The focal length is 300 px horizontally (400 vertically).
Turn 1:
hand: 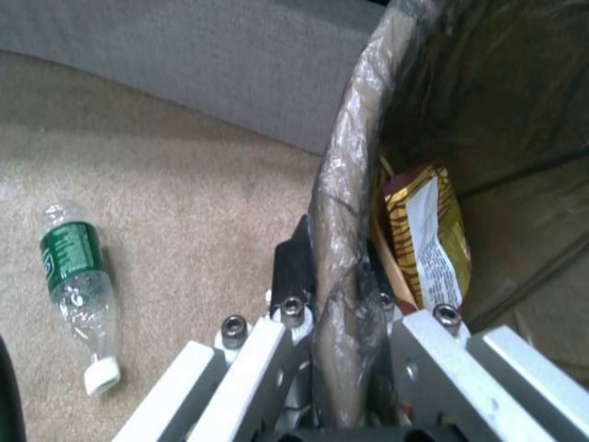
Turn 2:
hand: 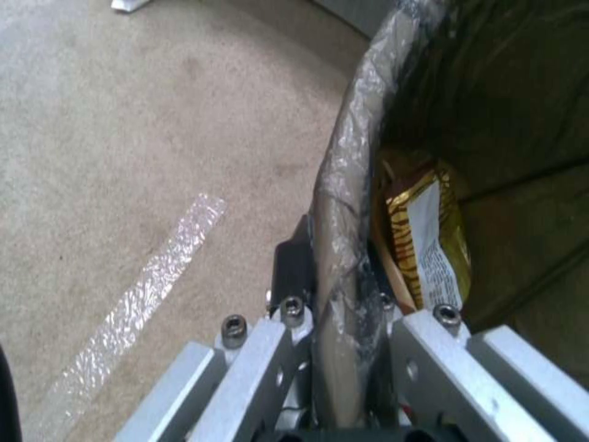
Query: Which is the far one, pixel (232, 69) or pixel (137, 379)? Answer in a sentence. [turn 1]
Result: Between pixel (232, 69) and pixel (137, 379), the object deeper in the scene is pixel (232, 69).
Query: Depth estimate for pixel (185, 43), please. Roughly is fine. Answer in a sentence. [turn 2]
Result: Pixel (185, 43) sits 59 centimeters from the camera.
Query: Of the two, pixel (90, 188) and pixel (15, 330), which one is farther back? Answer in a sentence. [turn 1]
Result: When pixel (90, 188) and pixel (15, 330) are compared by camera distance, the farther is pixel (90, 188).
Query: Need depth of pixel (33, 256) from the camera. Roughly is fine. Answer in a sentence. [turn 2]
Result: The distance between the lens and pixel (33, 256) is 40 centimeters.
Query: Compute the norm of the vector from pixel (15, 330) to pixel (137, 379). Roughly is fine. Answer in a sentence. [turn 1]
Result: The 3D distance between pixel (15, 330) and pixel (137, 379) comes to 15 centimeters.
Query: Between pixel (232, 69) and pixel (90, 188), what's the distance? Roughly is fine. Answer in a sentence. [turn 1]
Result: The straight-line distance between pixel (232, 69) and pixel (90, 188) is 25 centimeters.
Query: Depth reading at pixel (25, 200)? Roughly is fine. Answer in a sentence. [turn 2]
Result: Along the camera's viewing axis, pixel (25, 200) is 43 centimeters out.
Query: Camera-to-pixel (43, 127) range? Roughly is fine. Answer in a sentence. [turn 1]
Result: The estimated depth of pixel (43, 127) from the camera is 46 centimeters.
